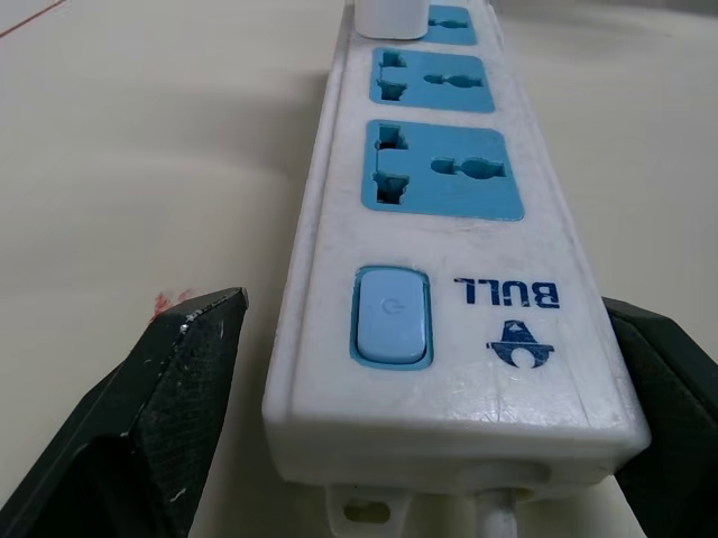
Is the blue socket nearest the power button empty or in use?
empty
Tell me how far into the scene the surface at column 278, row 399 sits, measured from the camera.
6.3 cm.
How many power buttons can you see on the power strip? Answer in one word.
One
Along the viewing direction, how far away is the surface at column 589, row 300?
7.7 cm.
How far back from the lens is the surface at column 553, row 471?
6.5 cm.
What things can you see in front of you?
a white and blue power strip, a white plug, gripper fingers
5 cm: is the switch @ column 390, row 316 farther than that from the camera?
Yes.
